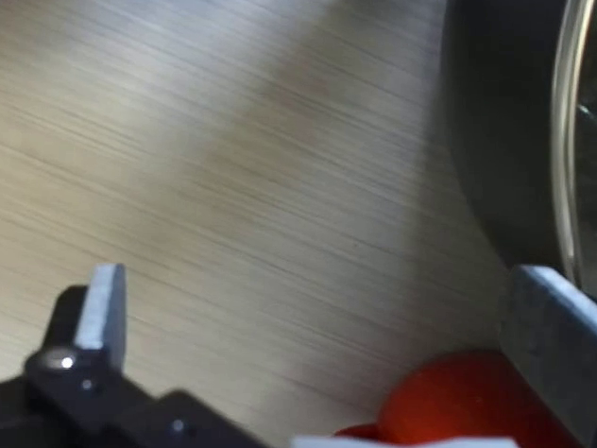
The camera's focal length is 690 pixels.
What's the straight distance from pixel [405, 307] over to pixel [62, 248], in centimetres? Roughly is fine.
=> ~14 cm.
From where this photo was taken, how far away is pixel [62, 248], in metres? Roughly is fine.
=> ~0.26 m.
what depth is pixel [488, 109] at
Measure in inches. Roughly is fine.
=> ~7 in.
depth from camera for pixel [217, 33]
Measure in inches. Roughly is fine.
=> ~10 in.
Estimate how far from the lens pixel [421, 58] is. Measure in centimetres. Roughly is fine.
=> ~26 cm.
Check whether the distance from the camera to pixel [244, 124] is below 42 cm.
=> Yes.
